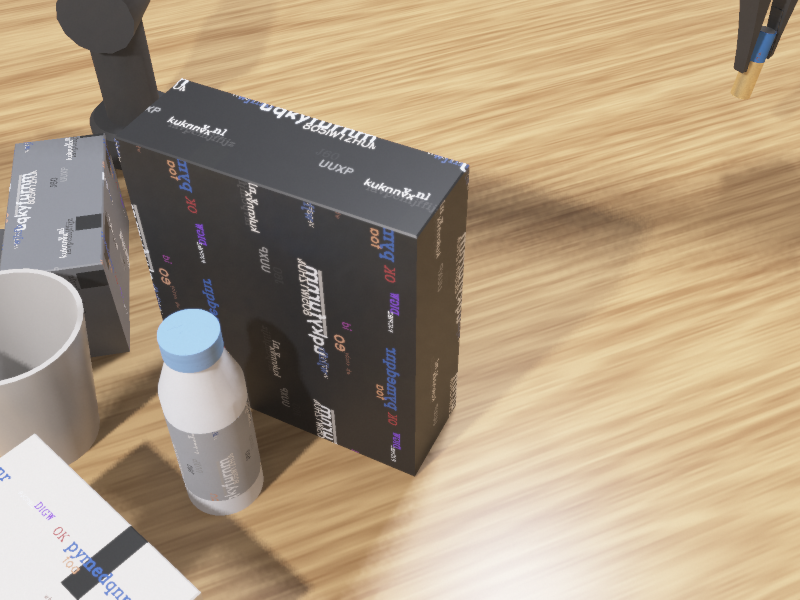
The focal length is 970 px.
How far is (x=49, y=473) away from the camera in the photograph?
1.535 ft

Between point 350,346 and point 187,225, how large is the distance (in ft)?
0.341

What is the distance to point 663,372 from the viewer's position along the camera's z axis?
0.611 metres

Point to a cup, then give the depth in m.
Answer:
(58, 382), 0.510 m

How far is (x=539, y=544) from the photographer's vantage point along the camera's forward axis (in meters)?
0.528

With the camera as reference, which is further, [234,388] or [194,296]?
[194,296]

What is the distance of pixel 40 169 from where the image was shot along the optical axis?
629 millimetres

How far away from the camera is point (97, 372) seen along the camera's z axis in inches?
24.18

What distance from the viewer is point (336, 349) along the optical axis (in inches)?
20.02

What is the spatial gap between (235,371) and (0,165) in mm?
386

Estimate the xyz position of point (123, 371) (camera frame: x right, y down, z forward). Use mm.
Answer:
(-175, 45, 615)

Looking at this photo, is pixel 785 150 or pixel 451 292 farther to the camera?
pixel 785 150

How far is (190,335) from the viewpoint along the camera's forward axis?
1.514 ft

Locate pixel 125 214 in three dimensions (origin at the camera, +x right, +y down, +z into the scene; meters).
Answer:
(-0.198, -0.062, 0.700)

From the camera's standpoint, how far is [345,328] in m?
0.492

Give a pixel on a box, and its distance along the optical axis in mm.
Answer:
(73, 229), 588 mm

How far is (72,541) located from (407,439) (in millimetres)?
183

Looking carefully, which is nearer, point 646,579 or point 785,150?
point 646,579

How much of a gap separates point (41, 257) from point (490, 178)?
0.338 meters
